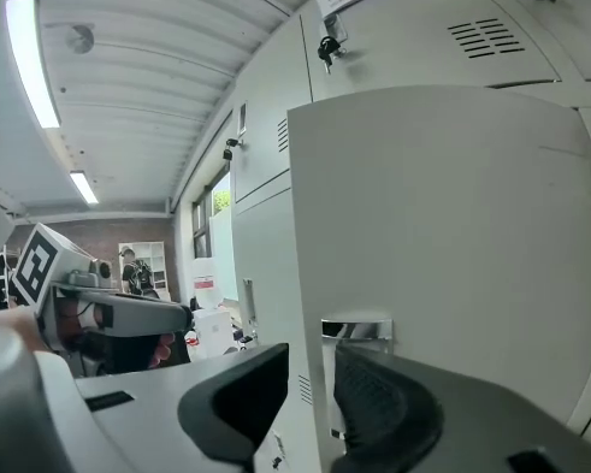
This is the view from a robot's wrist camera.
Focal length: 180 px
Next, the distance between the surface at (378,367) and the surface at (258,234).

12.5 inches

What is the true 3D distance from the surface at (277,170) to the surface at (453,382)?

13.0 inches

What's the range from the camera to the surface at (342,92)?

7.9 inches

